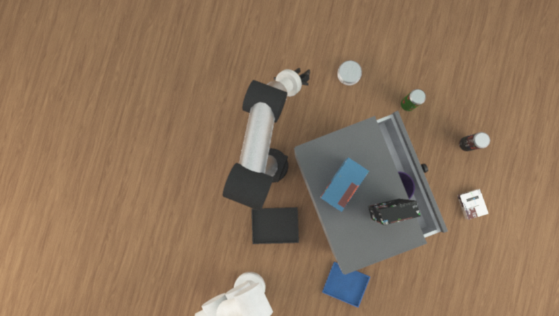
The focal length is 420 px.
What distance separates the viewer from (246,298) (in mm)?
1175

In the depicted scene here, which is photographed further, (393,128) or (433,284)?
(433,284)

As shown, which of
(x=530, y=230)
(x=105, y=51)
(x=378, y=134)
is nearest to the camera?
(x=378, y=134)

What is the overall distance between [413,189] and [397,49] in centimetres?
61.9

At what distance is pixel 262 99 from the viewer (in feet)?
3.807

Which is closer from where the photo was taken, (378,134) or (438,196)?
(378,134)

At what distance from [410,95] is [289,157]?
468 millimetres

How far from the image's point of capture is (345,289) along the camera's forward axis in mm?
1489

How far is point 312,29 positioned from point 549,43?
85.1 cm

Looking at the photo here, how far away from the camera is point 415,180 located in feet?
3.839

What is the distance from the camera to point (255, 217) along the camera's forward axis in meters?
1.522

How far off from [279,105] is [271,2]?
60.6 centimetres

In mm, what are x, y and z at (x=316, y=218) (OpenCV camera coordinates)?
(131, 218, 1514)

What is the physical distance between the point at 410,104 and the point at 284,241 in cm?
64.4

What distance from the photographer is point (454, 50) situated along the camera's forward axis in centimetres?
153.1

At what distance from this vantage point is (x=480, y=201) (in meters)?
1.464

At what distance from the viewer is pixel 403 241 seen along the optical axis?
1.122 m

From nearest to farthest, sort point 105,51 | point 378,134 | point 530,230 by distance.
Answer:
point 378,134
point 530,230
point 105,51

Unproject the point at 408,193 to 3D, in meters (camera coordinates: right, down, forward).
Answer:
(0.361, 0.101, 1.184)

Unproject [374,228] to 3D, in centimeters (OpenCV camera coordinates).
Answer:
(25.4, 18.9, 112.8)

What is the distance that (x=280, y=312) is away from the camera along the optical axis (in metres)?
1.498

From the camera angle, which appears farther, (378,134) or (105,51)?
(105,51)

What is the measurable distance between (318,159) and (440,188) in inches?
23.27
